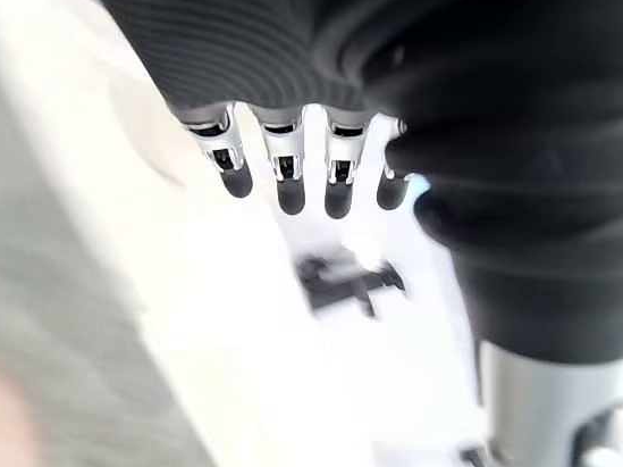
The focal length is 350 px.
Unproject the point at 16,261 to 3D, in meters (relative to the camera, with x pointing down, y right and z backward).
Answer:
(0.018, -0.178, -0.221)

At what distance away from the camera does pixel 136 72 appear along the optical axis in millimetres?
272

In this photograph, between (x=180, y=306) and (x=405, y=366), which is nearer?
(x=180, y=306)

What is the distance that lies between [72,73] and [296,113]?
0.17 meters

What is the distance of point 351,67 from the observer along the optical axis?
69 mm

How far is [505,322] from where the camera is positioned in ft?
0.27

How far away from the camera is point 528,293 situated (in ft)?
0.23

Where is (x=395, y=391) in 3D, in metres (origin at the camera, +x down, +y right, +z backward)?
(0.346, 0.183, -0.750)

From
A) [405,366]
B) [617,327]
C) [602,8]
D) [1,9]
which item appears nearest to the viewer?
[602,8]

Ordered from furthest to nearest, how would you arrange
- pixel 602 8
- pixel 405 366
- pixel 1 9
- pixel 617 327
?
pixel 405 366
pixel 1 9
pixel 617 327
pixel 602 8

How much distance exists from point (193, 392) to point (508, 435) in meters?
0.20

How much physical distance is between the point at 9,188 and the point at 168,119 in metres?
0.12

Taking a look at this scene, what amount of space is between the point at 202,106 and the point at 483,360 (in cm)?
10.8

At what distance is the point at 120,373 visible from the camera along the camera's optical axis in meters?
0.24

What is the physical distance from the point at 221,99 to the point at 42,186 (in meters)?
0.18

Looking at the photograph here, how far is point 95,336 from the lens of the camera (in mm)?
232

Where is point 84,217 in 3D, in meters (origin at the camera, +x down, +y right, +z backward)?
(-0.009, -0.133, -0.215)

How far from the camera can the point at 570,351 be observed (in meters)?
0.07

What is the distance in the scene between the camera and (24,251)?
0.22 metres

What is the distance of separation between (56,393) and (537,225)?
0.991ft

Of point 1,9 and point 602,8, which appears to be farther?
point 1,9

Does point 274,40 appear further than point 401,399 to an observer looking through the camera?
No

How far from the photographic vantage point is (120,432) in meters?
0.25
